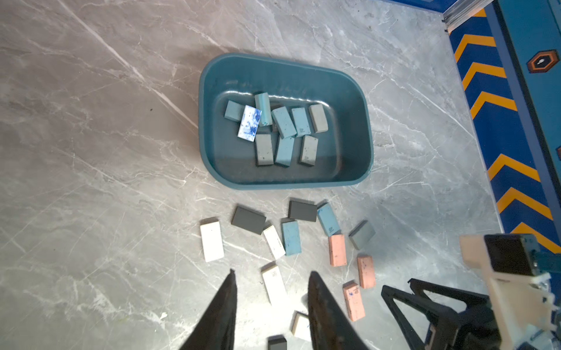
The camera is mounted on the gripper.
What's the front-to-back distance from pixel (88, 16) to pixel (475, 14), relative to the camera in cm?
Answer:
27.5 centimetres
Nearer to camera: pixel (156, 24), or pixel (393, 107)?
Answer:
pixel (156, 24)
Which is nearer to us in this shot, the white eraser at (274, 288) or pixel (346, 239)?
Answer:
the white eraser at (274, 288)
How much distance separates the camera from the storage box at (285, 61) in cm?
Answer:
27.0 centimetres
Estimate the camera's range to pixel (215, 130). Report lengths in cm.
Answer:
28.7 centimetres
